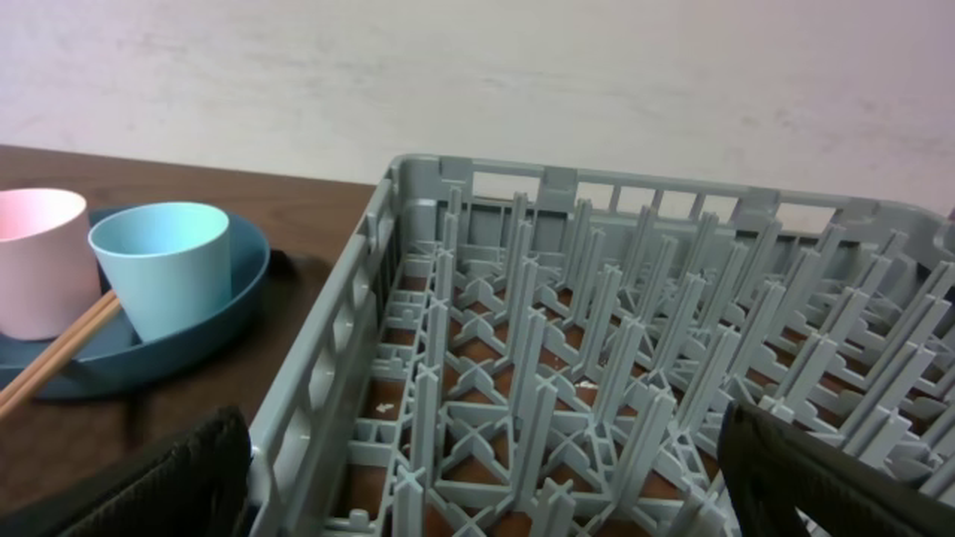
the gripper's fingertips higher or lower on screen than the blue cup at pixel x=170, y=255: lower
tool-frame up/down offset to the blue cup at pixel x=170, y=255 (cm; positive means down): 3.7
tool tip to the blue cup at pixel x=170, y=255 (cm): 25.2
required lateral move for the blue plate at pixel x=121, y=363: left
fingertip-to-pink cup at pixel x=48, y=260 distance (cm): 32.4
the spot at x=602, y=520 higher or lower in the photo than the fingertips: lower
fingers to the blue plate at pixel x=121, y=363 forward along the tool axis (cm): 14.6
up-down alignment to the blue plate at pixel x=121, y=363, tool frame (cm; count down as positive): 8.8
